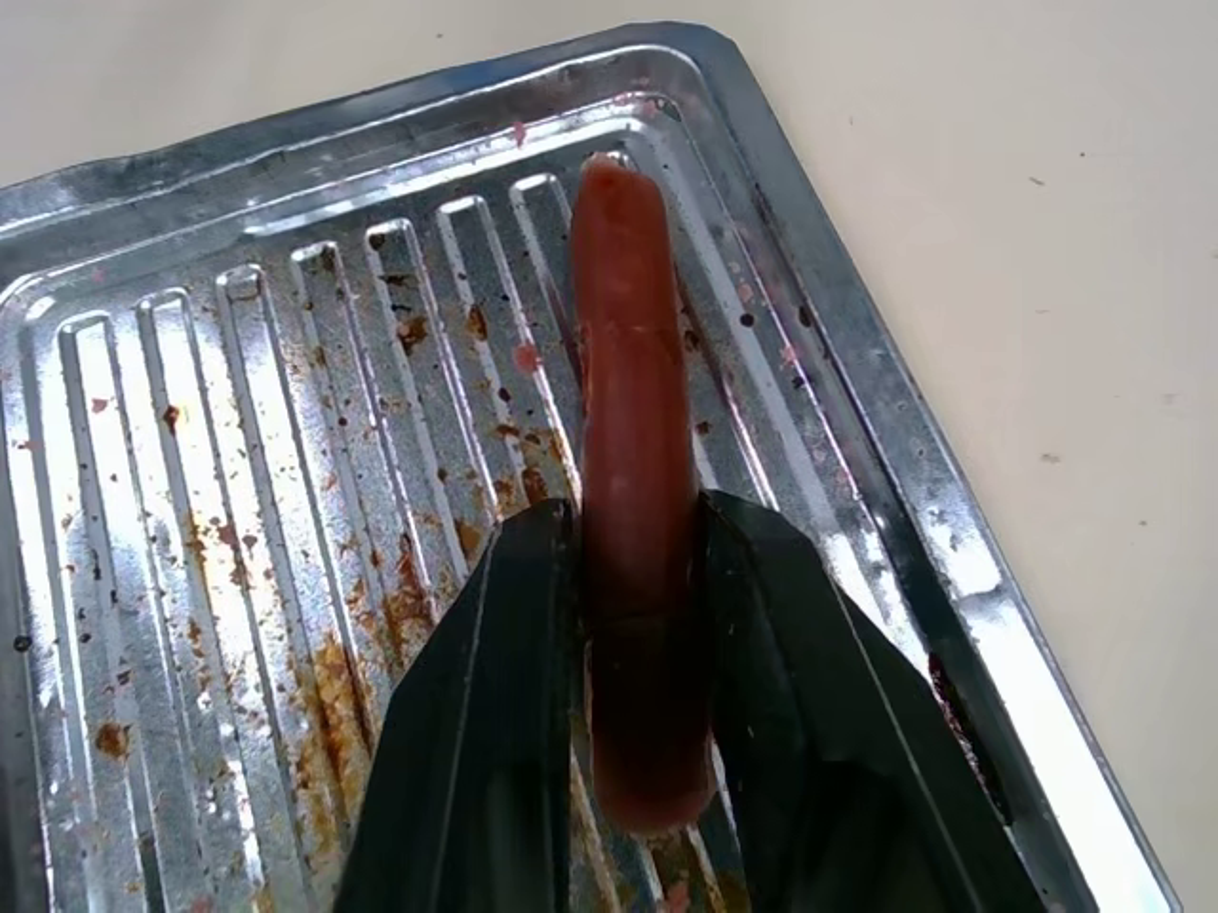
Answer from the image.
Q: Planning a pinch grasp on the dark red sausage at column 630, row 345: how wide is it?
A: Roughly 0.6 in.
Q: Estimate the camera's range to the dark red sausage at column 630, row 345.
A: 3.9 in from the camera.
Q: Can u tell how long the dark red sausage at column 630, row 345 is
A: It comes to about 3.6 in.
